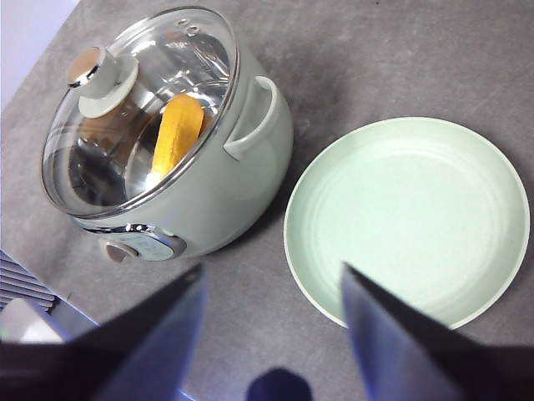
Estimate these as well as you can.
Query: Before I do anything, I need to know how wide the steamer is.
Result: ~8.7 inches
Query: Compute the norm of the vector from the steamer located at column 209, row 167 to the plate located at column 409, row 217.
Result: ~7.2 inches
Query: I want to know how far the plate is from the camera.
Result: ~13.3 inches
